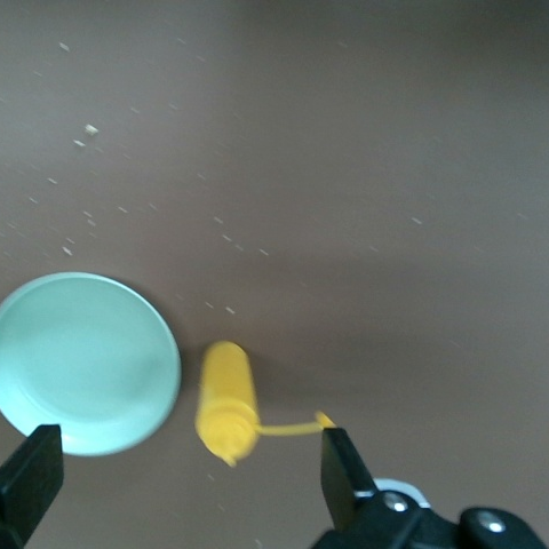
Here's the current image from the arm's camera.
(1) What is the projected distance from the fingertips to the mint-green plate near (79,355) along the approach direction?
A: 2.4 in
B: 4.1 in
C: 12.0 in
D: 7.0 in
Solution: C: 12.0 in
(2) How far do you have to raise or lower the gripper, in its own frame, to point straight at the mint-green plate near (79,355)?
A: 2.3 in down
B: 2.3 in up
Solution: A: 2.3 in down
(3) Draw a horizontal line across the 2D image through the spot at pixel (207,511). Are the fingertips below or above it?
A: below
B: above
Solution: B: above
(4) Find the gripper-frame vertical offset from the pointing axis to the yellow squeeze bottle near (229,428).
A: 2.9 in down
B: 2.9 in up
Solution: A: 2.9 in down
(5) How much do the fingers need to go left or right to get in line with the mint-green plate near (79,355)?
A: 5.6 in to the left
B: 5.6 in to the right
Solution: A: 5.6 in to the left
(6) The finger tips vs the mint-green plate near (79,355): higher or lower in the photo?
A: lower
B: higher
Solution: A: lower
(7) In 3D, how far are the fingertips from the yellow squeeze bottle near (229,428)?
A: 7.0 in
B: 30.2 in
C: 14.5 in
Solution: A: 7.0 in
